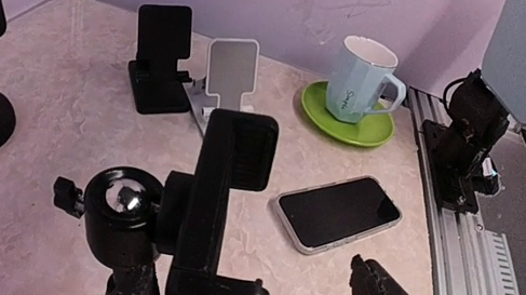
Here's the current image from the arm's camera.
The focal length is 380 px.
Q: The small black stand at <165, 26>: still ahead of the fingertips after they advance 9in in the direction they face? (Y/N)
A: Y
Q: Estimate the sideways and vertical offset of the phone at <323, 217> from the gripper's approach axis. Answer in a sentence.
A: Aligning the claw with the phone at <323, 217> in the tool frame takes 3.0in to the right and 8.1in down.
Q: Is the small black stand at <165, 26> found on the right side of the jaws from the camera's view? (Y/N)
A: N
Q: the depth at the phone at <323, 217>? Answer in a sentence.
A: The depth of the phone at <323, 217> is 15.3in.
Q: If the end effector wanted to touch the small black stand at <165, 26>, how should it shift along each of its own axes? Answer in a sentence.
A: Using the gripper's own axes, the move from the fingertips to the small black stand at <165, 26> is 4.1in to the left, 1.7in down and 15.2in forward.
